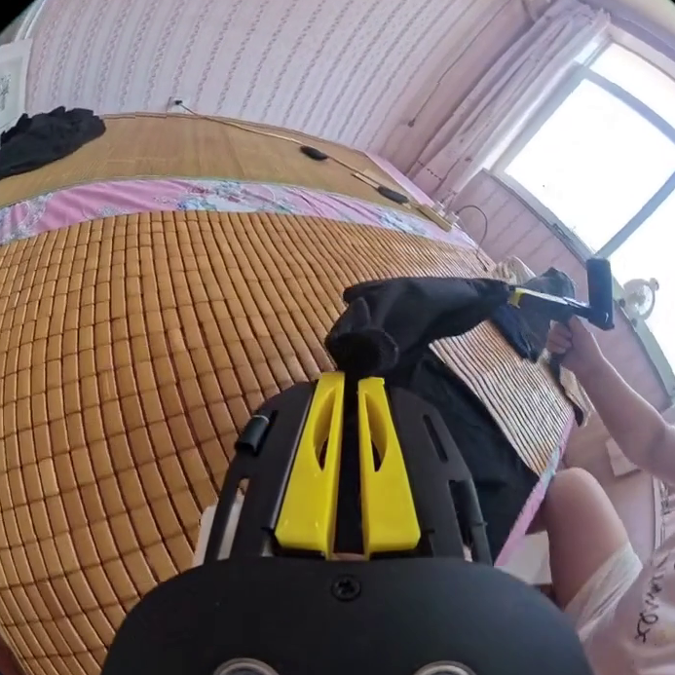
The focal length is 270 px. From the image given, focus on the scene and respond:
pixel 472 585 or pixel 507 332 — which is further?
pixel 507 332

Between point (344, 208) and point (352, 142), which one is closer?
point (344, 208)

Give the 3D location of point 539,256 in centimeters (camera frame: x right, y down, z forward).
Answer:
(137.8, -60.7, 155.4)

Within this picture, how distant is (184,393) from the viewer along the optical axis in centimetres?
30.5

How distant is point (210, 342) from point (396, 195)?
116.2 cm

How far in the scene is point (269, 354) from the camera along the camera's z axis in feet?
1.298

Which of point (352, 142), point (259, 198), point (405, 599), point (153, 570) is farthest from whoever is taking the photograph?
point (352, 142)

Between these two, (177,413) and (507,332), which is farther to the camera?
(507,332)

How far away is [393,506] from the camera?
0.062m

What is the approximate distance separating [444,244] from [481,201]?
3.782ft

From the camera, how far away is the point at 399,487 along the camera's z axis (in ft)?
0.220

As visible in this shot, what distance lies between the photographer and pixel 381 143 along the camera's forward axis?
1.810 meters

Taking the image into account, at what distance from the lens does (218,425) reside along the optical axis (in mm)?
299

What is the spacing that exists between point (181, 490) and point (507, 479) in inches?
21.70

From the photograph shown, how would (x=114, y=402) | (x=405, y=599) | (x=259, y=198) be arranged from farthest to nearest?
(x=259, y=198), (x=114, y=402), (x=405, y=599)

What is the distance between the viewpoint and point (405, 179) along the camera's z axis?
1643 mm

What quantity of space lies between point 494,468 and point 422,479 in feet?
1.629

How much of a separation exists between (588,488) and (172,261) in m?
1.038

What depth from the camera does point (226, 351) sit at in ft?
1.204

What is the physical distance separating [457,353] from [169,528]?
0.637m

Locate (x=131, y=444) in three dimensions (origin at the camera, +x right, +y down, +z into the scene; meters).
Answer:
(-0.231, 0.109, 0.240)

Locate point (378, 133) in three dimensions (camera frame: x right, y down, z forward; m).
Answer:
(0.270, -1.524, 1.733)

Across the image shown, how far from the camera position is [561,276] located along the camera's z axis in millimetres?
809
